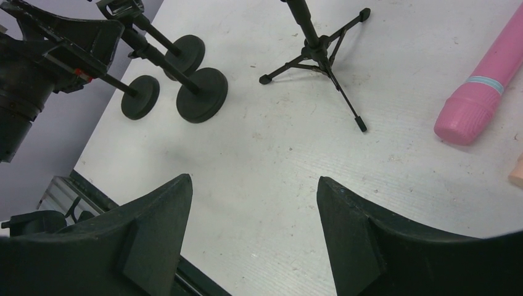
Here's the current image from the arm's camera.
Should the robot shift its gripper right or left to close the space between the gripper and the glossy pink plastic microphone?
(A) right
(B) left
A
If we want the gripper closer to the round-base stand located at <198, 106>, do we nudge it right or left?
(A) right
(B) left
B
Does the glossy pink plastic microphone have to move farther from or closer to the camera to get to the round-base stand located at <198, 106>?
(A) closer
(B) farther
B
